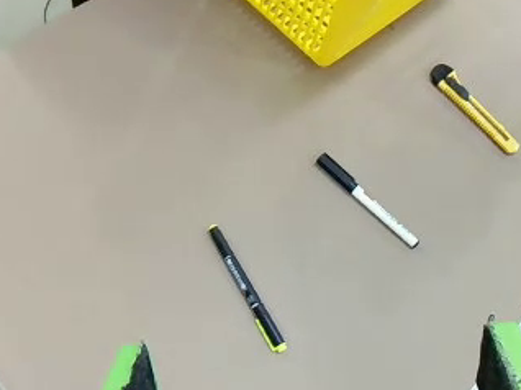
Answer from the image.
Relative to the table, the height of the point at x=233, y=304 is 0 mm.
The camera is 524 mm above the table.
